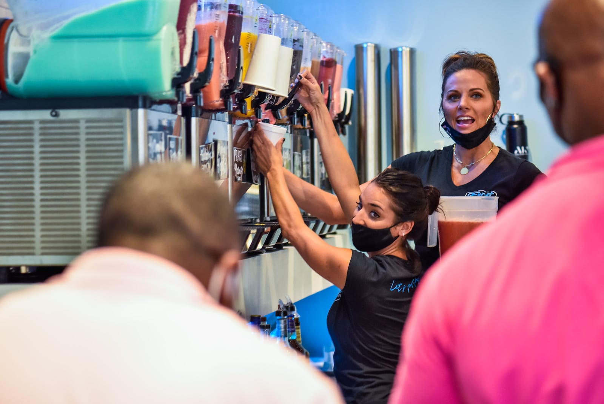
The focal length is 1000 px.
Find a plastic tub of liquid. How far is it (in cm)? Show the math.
Pixel: (463, 216)
Edge pixels: (438, 234), (496, 196)
Size in the image = √((496 - 438)² + (234 - 196)²) = 69 px
True size ≈ 17.1 cm
Depth = focal length × true size / size in the image = 1000 × 17.1 / 69 = 247.8 cm
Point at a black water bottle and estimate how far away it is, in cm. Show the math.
Pixel: (516, 135)
Edge pixels: (511, 113), (521, 158)
Size in the image = √((521 - 511)² + (158 - 113)²) = 46 px
True size ≈ 15.9 cm
Depth = focal length × true size / size in the image = 1000 × 15.9 / 46 = 345.7 cm
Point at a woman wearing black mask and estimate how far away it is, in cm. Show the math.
Pixel: (433, 165)
Edge pixels: (287, 176), (493, 127)
Size in the image = √((493 - 287)² + (176 - 127)²) = 212 px
True size ≈ 55.4 cm
Depth = focal length × true size / size in the image = 1000 × 55.4 / 212 = 261.3 cm
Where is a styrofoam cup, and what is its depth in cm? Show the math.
Pixel: (264, 63)
Edge pixels: (259, 86), (270, 35)
Size in the image = √((270 - 259)² + (86 - 35)²) = 52 px
True size ≈ 12.1 cm
Depth = focal length × true size / size in the image = 1000 × 12.1 / 52 = 232.7 cm
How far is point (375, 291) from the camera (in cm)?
231.1
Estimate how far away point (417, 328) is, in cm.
151.7
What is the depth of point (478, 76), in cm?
258.7
